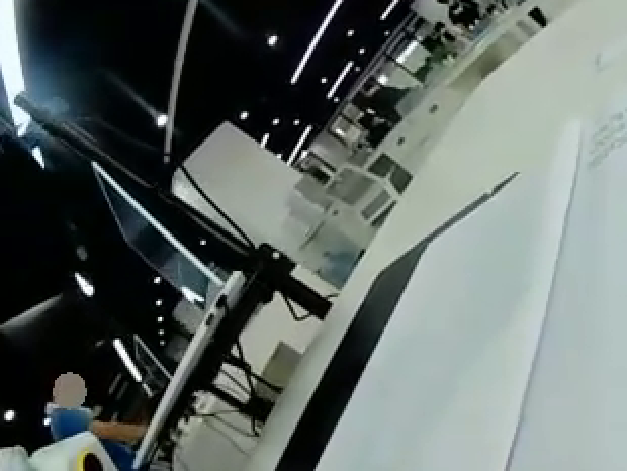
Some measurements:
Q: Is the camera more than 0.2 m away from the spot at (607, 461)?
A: No
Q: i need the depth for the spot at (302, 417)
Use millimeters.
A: 372
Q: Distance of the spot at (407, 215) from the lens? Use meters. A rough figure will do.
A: 0.58
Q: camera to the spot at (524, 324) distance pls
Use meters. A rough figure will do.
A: 0.15
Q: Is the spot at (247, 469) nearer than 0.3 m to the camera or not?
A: No
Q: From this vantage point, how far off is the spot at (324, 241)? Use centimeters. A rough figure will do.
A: 430
